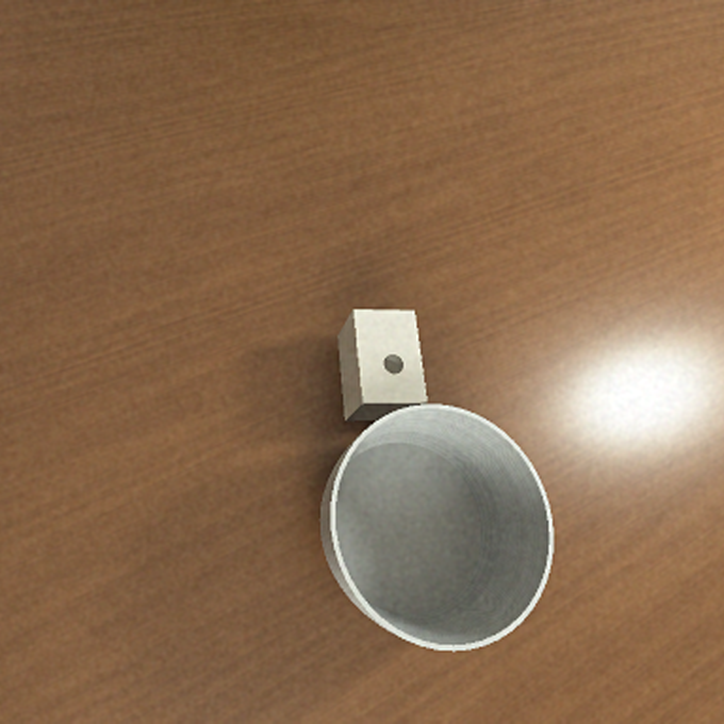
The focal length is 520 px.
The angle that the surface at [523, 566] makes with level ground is 87°.
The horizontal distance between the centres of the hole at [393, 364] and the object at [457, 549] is 9.6 centimeters.
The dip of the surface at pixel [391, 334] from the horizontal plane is 0°.
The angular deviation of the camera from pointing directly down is 25°.
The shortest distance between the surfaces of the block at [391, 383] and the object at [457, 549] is 0.7 centimeters.
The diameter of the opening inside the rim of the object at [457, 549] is 12.1 centimeters.
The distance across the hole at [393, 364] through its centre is 1.3 centimeters.
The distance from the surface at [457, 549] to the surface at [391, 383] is 11.9 centimeters.
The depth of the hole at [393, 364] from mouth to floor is 1.0 centimeters.
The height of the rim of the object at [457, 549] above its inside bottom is 6.5 centimeters.
